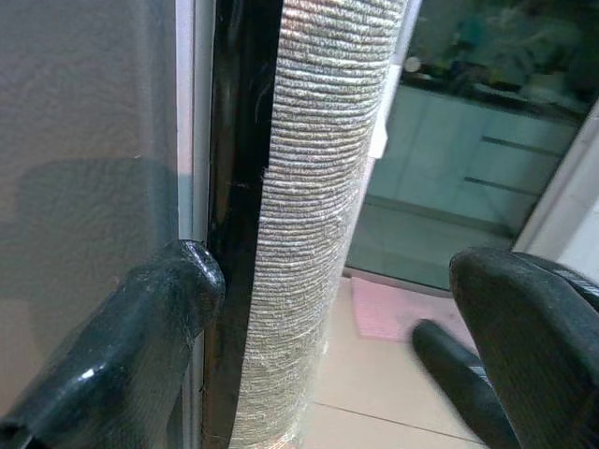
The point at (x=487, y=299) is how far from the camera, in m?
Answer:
The depth of the point at (x=487, y=299) is 0.082 m.
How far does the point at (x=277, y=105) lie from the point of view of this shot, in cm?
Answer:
Looking through the camera, the point at (x=277, y=105) is about 7.5 cm away.
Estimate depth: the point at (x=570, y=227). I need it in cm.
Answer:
Relative to the camera, the point at (x=570, y=227) sits at a depth of 102.2 cm.
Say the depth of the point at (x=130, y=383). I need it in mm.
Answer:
The point at (x=130, y=383) has a depth from the camera of 61 mm.
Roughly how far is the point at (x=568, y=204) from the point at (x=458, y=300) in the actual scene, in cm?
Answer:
Straight-line distance, the point at (x=568, y=204) to the point at (x=458, y=300): 116.4 cm.
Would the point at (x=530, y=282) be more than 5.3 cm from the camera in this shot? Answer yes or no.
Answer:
yes
